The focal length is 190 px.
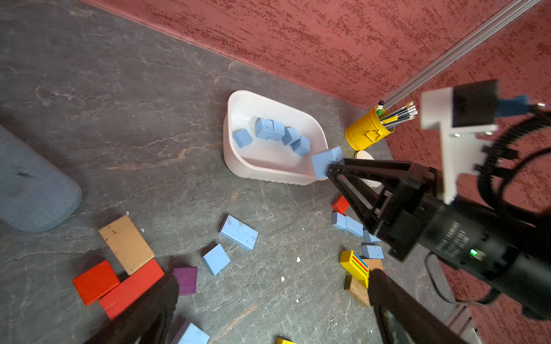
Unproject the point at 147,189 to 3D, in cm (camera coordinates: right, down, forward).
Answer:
(-18.5, 2.6, 28.4)

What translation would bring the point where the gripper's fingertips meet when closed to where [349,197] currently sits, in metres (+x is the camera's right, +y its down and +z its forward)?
(0.086, -0.021, 0.125)

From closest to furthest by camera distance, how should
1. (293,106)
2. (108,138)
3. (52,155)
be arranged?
(52,155) → (108,138) → (293,106)

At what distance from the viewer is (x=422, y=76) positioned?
0.740m

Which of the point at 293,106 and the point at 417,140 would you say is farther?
the point at 417,140

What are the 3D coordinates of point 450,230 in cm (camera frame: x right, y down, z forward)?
(15.2, 4.8, 16.5)

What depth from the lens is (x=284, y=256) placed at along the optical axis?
1.182 ft

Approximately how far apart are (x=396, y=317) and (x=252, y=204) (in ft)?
1.004

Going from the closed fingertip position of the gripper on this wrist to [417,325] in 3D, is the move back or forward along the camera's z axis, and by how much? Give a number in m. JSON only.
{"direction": "back", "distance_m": 0.031}

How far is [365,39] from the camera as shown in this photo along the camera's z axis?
556 millimetres

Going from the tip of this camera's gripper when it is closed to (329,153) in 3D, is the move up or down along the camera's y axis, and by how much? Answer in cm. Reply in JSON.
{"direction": "up", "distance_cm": 7.0}

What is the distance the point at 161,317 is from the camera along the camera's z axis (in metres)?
0.082

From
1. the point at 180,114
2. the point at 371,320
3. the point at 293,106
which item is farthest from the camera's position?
the point at 293,106

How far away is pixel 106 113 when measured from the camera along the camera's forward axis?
29.5 centimetres

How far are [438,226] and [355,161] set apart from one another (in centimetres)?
9.9

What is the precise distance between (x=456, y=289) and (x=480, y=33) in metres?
0.782

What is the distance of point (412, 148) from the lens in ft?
2.570

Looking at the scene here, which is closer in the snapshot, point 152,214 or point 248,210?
point 152,214

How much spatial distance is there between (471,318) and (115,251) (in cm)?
98.0

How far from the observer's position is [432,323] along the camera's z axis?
0.063 m

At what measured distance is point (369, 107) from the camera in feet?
2.900

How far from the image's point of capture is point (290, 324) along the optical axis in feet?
1.044

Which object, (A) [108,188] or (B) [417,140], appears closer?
(A) [108,188]

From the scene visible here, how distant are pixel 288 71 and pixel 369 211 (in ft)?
1.711

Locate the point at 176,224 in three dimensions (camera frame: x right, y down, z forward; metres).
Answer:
(-0.143, 0.074, 0.287)

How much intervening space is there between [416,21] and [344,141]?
35.7 cm

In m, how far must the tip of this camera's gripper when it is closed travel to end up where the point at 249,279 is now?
0.247
